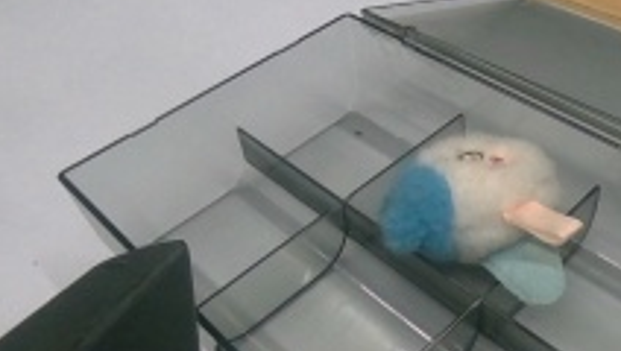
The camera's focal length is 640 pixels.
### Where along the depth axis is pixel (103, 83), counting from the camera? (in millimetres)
339

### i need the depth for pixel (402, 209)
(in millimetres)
185

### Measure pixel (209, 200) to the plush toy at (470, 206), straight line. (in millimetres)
116

